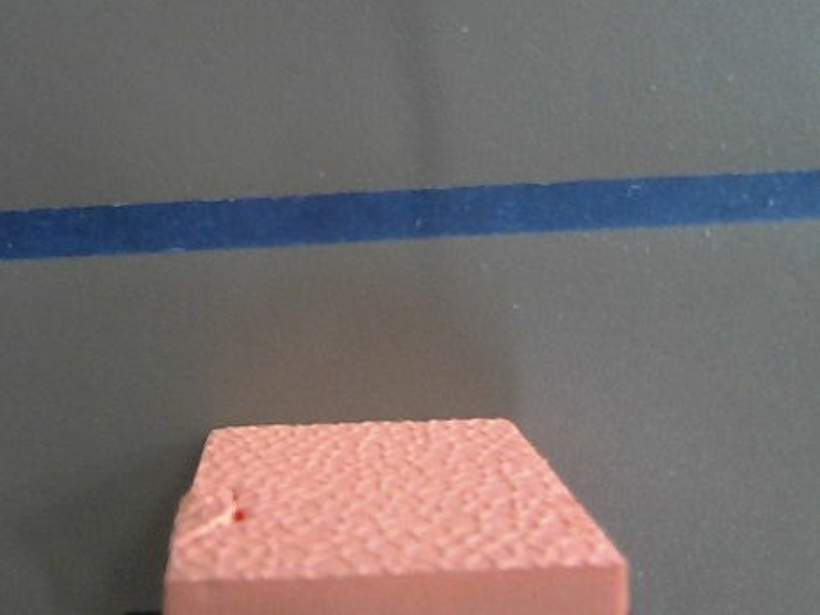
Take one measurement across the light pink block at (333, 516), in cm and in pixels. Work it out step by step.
Actual span ≈ 5.9 cm
Edge pixels: (177, 516), (589, 516)
Span in pixels = 589 − 177 = 412 px
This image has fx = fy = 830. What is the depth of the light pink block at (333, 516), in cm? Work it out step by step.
Distance from the camera = focal length × actual span / span in pixels = 830 × 5.9 / 412 = 11.9 cm
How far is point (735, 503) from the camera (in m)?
0.17
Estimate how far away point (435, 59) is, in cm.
16.3
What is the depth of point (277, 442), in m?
0.15
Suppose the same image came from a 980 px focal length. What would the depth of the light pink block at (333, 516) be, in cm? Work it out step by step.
Distance from the camera = focal length × actual span / span in pixels = 980 × 5.9 / 412 = 14.0 cm
